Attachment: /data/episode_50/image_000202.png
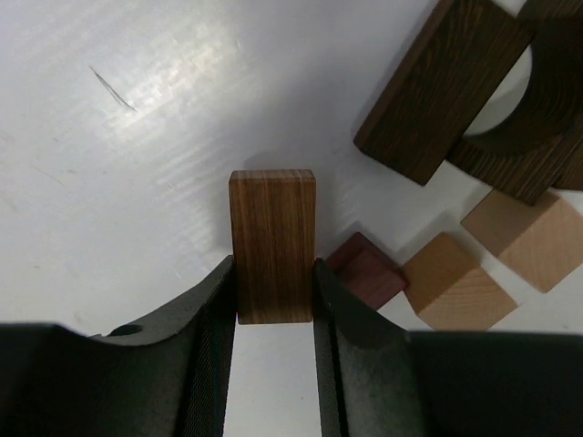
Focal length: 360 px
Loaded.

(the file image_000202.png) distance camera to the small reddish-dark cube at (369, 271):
14.9 centimetres.
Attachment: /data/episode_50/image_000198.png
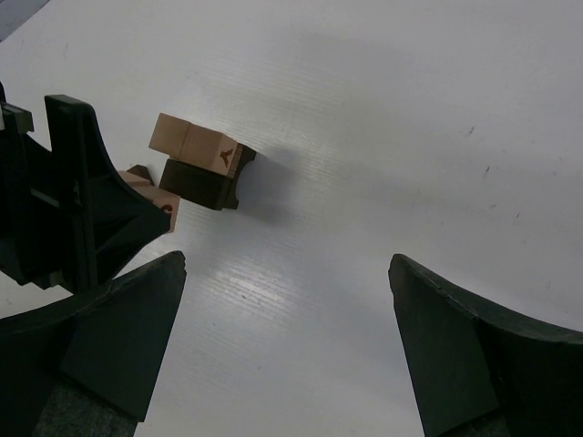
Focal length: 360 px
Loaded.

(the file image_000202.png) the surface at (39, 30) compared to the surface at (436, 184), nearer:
The surface at (39, 30).
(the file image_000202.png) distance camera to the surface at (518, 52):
11.2 centimetres.
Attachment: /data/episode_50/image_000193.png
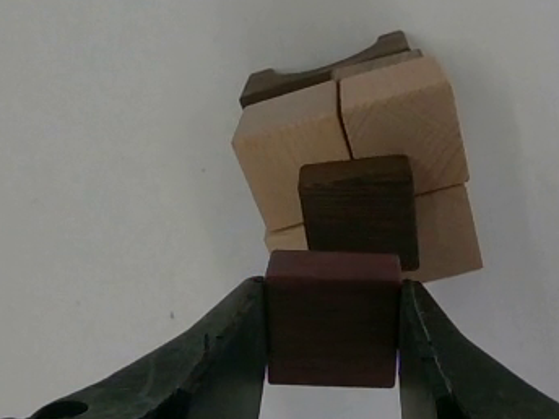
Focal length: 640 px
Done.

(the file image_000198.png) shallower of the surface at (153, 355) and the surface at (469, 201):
The surface at (153, 355).
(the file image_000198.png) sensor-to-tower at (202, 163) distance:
27.4 centimetres.
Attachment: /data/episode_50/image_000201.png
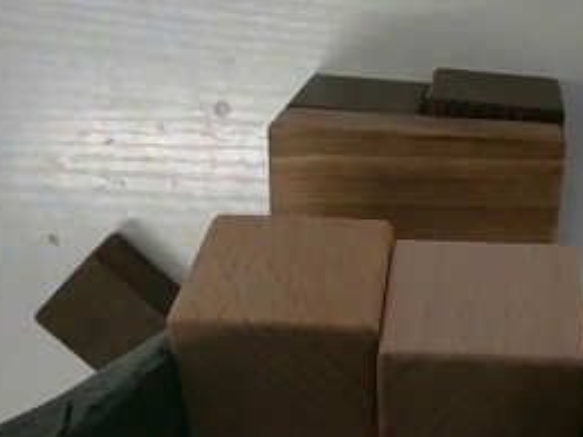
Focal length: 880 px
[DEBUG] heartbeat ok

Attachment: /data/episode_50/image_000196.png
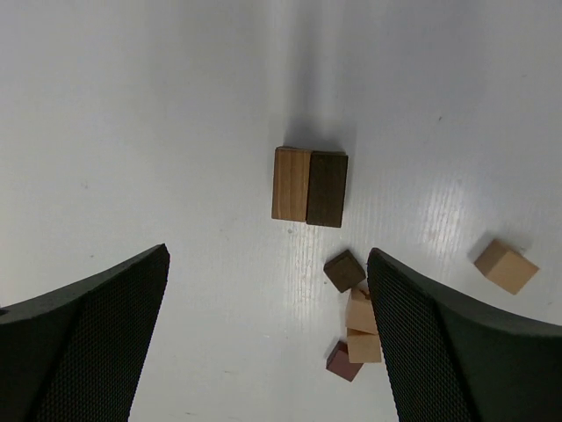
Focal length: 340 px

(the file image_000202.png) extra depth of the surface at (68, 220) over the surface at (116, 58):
2.6 centimetres.
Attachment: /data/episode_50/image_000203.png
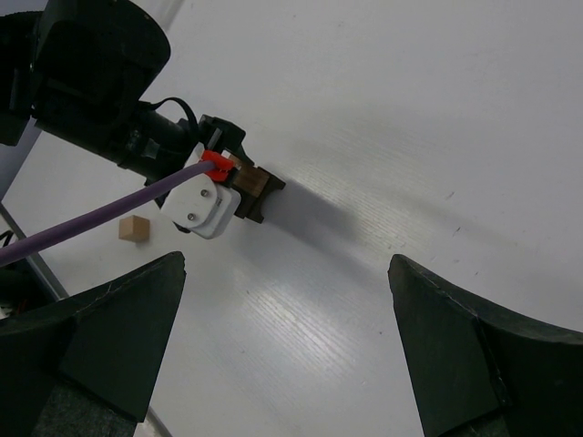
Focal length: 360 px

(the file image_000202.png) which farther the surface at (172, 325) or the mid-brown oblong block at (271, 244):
The mid-brown oblong block at (271, 244).
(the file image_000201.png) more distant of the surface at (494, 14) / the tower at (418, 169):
The surface at (494, 14).
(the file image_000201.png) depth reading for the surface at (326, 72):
21.6 centimetres.
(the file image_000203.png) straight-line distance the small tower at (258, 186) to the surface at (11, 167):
70.4 centimetres.
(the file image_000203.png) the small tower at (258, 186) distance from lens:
40.7 centimetres.
